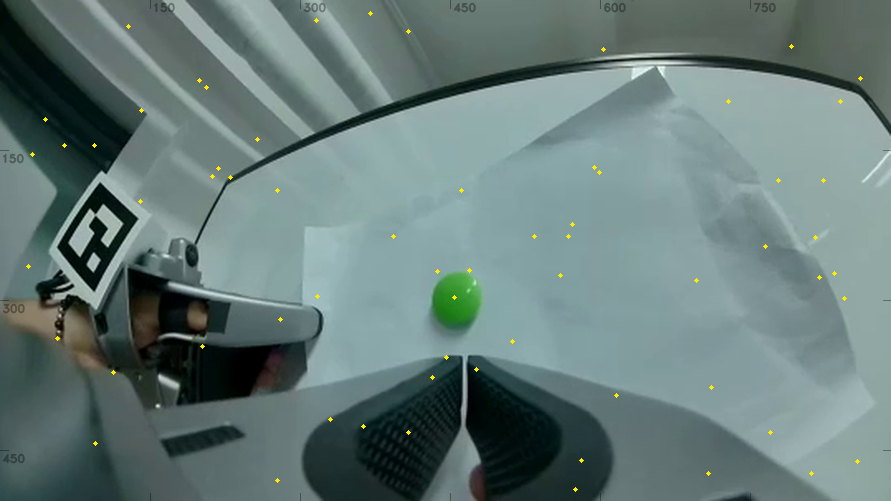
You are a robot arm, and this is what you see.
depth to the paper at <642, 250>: 12 cm
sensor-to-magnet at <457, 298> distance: 13 cm
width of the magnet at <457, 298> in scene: 3 cm
